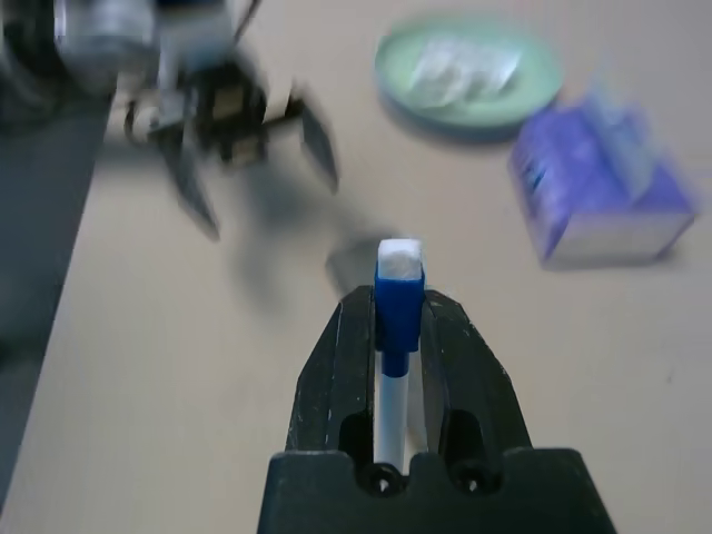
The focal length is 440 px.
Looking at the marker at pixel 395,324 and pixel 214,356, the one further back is pixel 214,356.
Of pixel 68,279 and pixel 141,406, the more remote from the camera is pixel 68,279.
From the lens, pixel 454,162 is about 42 centimetres away.
